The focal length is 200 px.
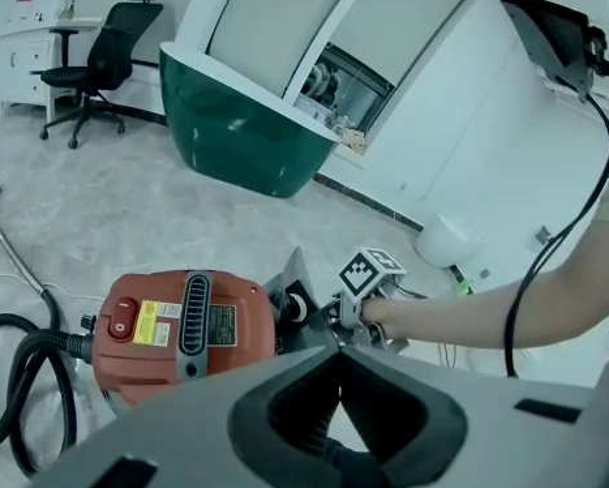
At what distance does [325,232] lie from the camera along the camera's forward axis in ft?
4.370

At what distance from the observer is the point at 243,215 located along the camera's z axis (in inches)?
43.23

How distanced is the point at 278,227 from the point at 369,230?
2.887ft

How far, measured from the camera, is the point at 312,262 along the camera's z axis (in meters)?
1.070

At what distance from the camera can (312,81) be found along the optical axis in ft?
4.777

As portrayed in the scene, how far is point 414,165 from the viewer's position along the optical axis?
5.767ft

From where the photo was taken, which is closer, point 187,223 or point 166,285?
point 166,285

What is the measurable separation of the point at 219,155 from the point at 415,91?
1645 mm

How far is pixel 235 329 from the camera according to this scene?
259mm

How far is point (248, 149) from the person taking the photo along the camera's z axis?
3.478 feet

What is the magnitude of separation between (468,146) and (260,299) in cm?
244.7

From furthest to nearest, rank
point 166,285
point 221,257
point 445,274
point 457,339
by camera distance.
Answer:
point 445,274 → point 221,257 → point 166,285 → point 457,339

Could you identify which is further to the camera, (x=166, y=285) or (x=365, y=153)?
(x=365, y=153)

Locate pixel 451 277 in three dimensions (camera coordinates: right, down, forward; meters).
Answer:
(1.646, 0.370, 1.835)

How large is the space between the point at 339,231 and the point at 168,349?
1.312m

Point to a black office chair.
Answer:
(108,42)

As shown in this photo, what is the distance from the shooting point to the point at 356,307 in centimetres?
26.8

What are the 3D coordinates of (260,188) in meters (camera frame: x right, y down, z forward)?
(-0.294, -0.363, 1.285)
